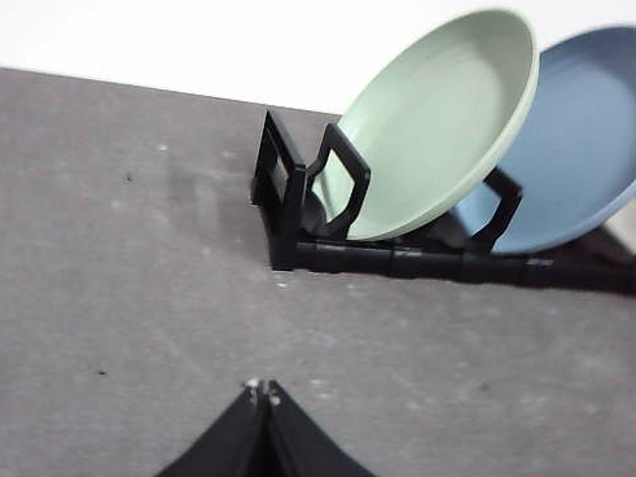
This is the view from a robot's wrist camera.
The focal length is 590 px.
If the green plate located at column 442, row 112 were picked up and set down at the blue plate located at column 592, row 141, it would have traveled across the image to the right.
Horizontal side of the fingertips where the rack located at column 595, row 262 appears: right
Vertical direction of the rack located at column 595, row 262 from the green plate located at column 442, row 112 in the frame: down
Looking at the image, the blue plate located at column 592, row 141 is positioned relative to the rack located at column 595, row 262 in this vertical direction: up.
